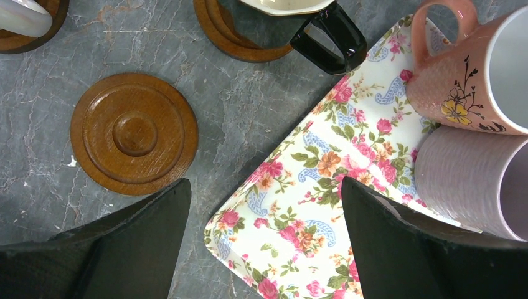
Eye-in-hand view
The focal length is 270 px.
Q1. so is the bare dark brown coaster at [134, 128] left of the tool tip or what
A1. yes

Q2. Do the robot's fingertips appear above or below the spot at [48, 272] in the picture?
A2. In the picture, the robot's fingertips are above the spot at [48, 272].

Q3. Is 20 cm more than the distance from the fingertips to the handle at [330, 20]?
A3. yes

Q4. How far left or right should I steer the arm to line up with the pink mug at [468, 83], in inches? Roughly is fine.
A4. About 5 in to the right, I think.

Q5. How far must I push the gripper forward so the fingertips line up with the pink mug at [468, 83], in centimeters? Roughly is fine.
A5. About 6 cm.

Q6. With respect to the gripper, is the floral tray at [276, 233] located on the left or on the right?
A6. Hmm, right.

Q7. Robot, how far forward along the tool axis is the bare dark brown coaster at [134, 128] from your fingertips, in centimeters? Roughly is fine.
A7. The bare dark brown coaster at [134, 128]: 9 cm.

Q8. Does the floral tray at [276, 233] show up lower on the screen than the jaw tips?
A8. Yes.

